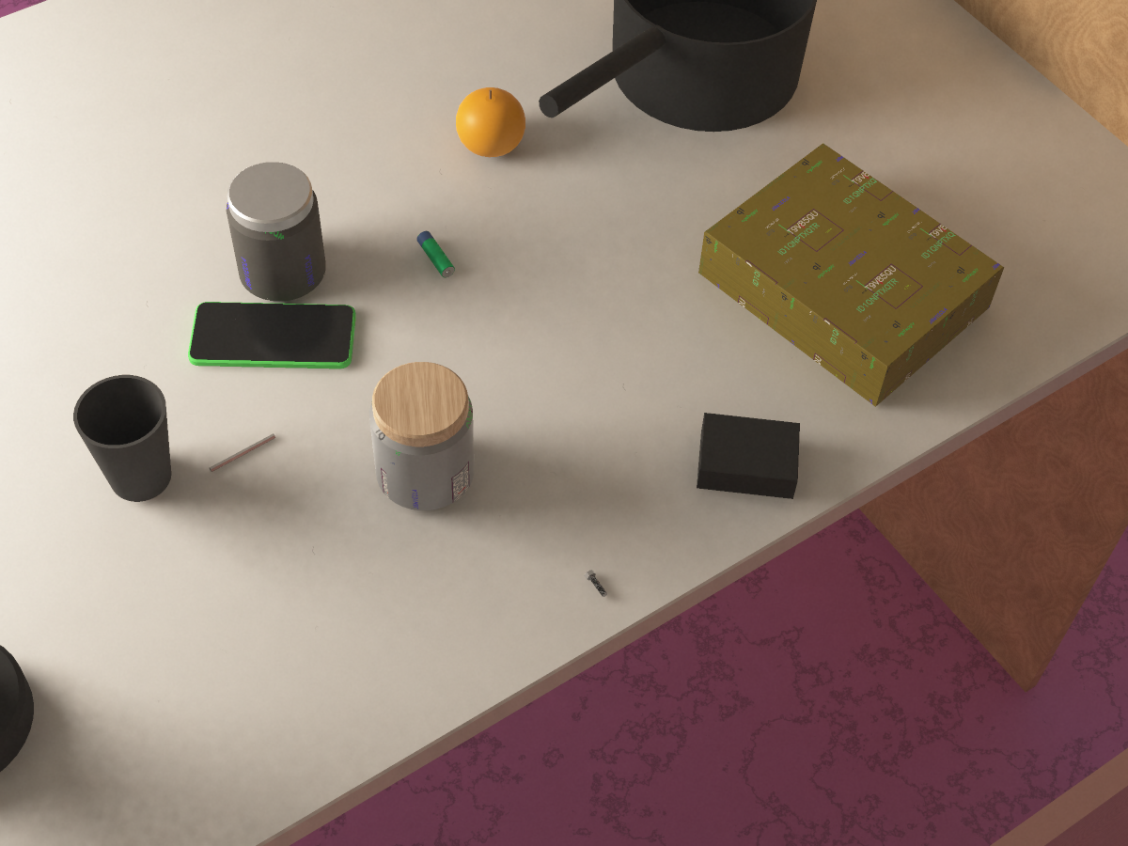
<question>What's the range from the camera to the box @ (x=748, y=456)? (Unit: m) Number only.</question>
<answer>1.38</answer>
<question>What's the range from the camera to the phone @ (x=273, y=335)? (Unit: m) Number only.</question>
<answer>1.47</answer>
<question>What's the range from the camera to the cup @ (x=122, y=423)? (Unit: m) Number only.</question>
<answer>1.37</answer>
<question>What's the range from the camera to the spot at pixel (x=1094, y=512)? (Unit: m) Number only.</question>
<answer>1.97</answer>
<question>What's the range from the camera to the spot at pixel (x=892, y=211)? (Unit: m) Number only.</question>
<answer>1.51</answer>
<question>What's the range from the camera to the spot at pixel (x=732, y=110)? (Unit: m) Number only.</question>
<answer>1.63</answer>
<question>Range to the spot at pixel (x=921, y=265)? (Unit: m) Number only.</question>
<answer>1.47</answer>
